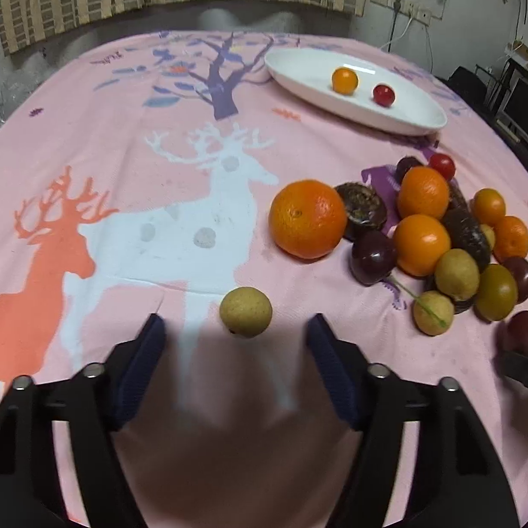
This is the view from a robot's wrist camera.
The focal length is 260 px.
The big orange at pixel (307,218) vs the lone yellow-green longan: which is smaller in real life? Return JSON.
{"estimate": "lone yellow-green longan"}
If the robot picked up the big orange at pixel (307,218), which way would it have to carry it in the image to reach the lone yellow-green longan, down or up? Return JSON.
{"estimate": "down"}
